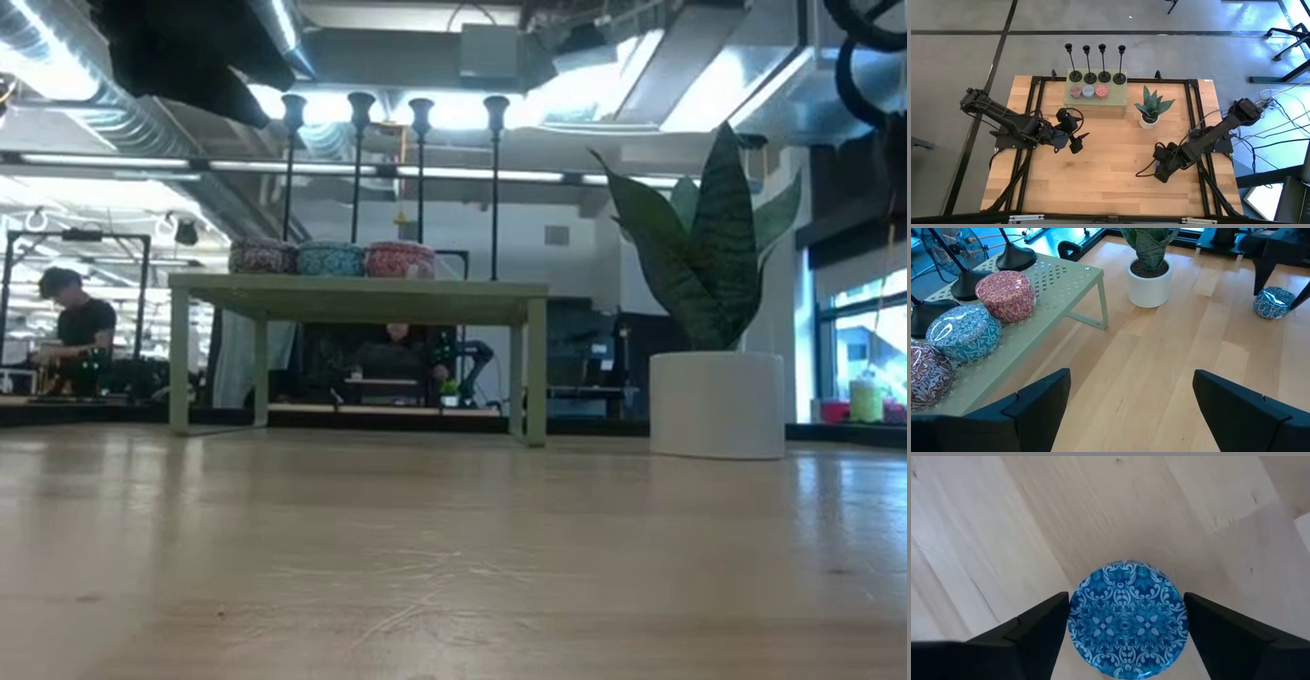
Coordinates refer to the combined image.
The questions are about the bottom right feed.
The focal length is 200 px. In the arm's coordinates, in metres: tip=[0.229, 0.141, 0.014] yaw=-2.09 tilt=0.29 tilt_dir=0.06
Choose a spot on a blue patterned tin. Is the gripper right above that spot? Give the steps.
Blue patterned tin: at (1125, 619)
Going straight down, the gripper lands at: (1129, 600)
Gap right in the picture ≈ -0.001 m
Gap up in the picture ≈ -0.006 m
Picture right, in the arm's axes = (cos(yaw), sin(yaw)) = (cos(-2.09), sin(-2.09)) = (-0.496, -0.868)
Picture up, in the arm's axes = (-sin(yaw), cos(yaw)) = (0.868, -0.496)
Move = gap right × picture right + gap up × picture up = -0.001 × (-0.496, -0.868) + (-0.006) × (0.868, -0.496) = (-0.005, 0.004) m
New position = tip + move = (0.229, 0.141) + (-0.005, 0.004) = (0.224, 0.145) m
Length of the move = √((-0.005)² + 0.004²) = 0.006 m
Lined up (within 0.02 m)? 0.006 < 0.02, so yes
